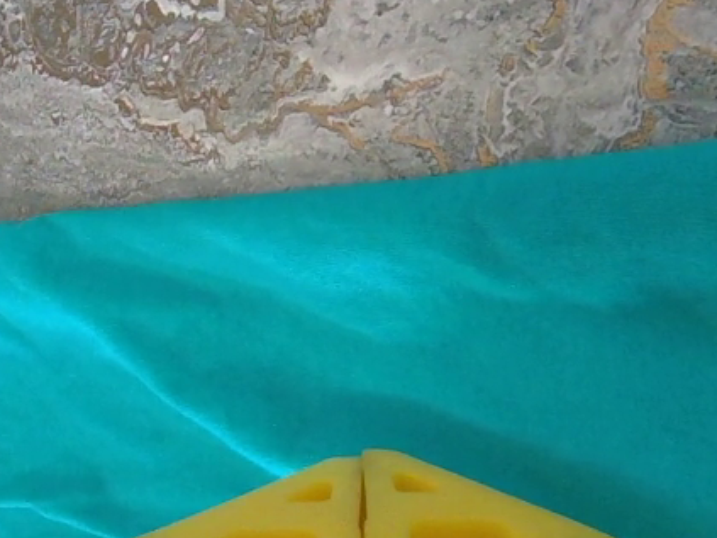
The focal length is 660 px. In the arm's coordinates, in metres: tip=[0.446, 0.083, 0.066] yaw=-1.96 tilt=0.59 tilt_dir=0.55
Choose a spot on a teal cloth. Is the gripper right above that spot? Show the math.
Teal cloth: at (643, 343)
Where the gripper would land: (451, 404)
Offset right in the picture: about 0.033 m
Offset up in the picture: about 0.016 m
Picture right, in the arm's axes = (cos(yaw), sin(yaw)) = (cos(-1.96), sin(-1.96)) = (-0.379, -0.925)
Picture up, in the arm's axes = (-sin(yaw), cos(yaw)) = (0.925, -0.379)
Move = offset right * picture right + offset up * picture up = 0.033 * (-0.379, -0.925) + 0.016 * (0.925, -0.379) = (0.002, -0.037) m
Target = tip + move = (0.446, 0.083) + (0.002, -0.037) = (0.448, 0.046) m
Distance to move = sqrt(0.002^2 + (-0.037)^2) = 0.037 m
Lined up (within 0.02 m)? 0.037 >= 0.02, so no
